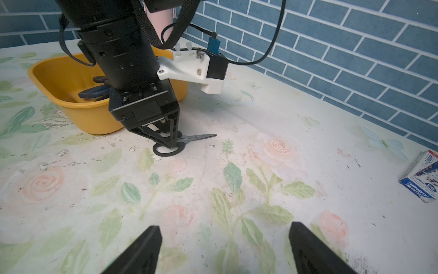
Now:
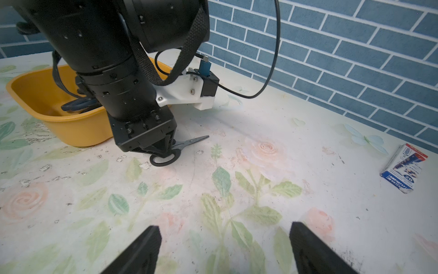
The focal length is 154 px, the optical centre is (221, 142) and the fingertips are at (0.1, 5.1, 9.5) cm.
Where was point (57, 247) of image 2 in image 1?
[72, 230]
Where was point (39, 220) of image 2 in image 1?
[55, 203]
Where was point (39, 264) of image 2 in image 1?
[55, 245]
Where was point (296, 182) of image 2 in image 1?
[309, 183]
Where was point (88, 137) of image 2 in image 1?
[103, 124]
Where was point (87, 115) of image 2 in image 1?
[102, 103]
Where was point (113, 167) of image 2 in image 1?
[126, 156]
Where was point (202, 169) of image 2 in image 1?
[213, 164]
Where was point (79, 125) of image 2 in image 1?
[94, 112]
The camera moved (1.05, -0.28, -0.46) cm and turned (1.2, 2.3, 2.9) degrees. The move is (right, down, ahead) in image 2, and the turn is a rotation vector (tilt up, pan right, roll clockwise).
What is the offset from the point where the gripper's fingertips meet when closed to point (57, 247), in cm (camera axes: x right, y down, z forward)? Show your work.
In image 1: (72, 230)
Lens distortion: small
Corrected for the turn = (72, 230) rotated by (-1.2, -2.3, -2.9) degrees = (63, 246)
Shift in x = 63 − 57 = 6 px, too small to triangulate
Depth by eye ≈ 16.7 cm
Right of the camera ≈ -17.9 cm
Down from the camera ≈ 10.6 cm
Offset = (right, down, depth) − fingertips = (-17.9, 10.6, 16.7) − (0.1, 5.1, 9.5) = (-18.0, 5.5, 7.2) cm
Between the fingers? no
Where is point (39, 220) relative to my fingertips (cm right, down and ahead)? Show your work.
In image 1: (55, 203)
Lens distortion: small
Corrected for the turn = (55, 203) rotated by (-1.2, -2.3, -2.9) degrees = (43, 219)
Shift in x = 43 − 39 = 4 px, too small to triangulate
Depth by eye ≈ 18.0 cm
Right of the camera ≈ -21.4 cm
Down from the camera ≈ 8.5 cm
Offset = (right, down, depth) − fingertips = (-21.4, 8.5, 18.0) − (0.1, 5.1, 9.5) = (-21.5, 3.4, 8.5) cm
Between the fingers? no
